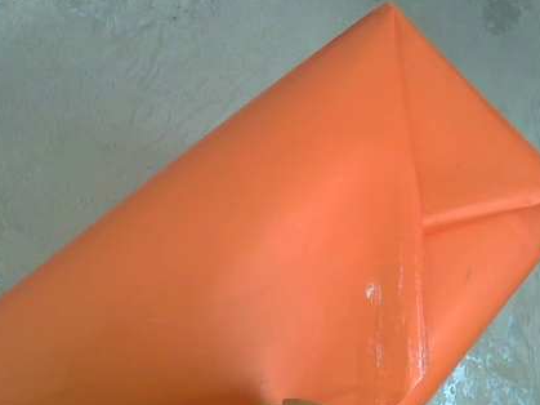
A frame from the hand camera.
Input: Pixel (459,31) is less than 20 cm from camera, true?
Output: No.
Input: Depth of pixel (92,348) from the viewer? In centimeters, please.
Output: 8.4 cm.
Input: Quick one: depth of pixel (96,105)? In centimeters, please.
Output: 24.9 cm.
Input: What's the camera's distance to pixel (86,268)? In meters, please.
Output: 0.089 m.
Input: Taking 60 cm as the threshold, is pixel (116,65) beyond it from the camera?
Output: No.
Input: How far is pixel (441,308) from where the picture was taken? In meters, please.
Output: 0.103 m.
